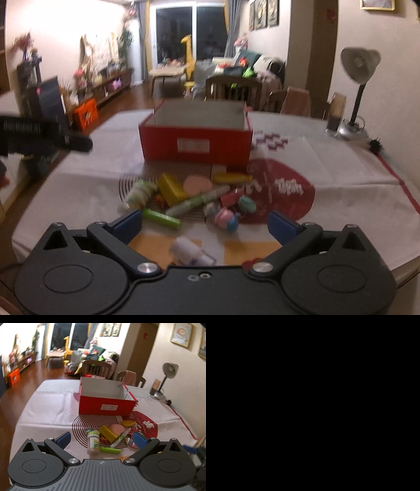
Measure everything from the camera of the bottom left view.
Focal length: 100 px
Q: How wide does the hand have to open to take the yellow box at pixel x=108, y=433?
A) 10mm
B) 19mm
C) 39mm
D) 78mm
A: C) 39mm
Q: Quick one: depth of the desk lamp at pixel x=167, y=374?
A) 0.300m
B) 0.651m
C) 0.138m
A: B) 0.651m
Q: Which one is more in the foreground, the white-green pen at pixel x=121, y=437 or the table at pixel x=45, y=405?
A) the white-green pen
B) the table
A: A) the white-green pen
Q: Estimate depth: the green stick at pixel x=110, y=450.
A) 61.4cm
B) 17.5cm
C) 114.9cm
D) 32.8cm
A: D) 32.8cm
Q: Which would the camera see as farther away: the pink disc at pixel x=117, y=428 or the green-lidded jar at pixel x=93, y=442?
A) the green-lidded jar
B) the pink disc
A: B) the pink disc
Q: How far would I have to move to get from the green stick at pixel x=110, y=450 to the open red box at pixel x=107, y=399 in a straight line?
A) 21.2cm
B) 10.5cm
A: A) 21.2cm
